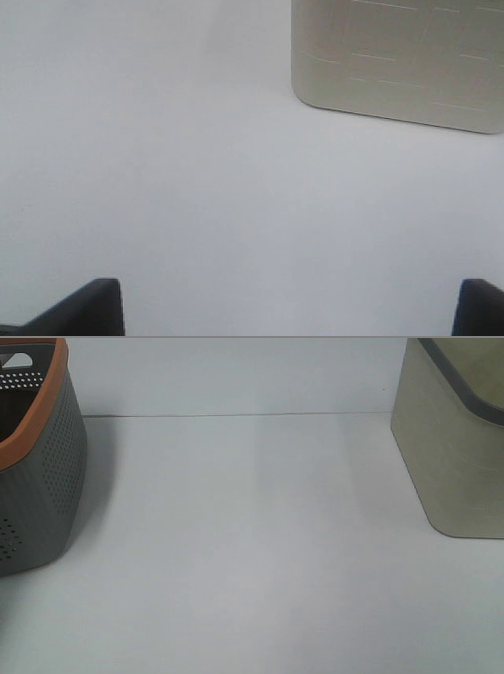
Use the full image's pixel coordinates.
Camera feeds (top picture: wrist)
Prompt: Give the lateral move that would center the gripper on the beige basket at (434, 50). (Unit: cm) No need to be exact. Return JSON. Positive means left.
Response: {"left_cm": -11}

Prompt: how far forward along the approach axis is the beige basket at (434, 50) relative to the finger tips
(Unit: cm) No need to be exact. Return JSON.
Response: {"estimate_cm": 27}

